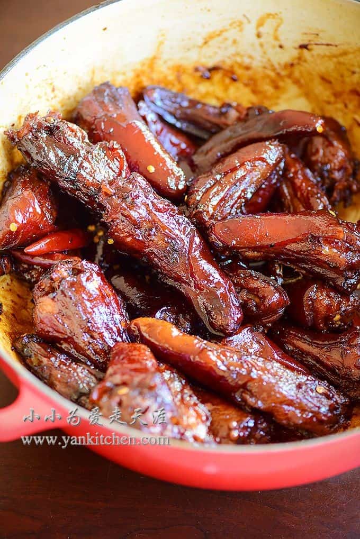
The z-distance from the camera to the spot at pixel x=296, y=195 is 0.480 m.
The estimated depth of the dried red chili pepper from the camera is 0.449 m.
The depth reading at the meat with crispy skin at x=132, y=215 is 0.429 m.
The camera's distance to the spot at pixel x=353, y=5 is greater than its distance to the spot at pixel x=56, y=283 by 0.063 m.
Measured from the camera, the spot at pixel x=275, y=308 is 0.432 m away.
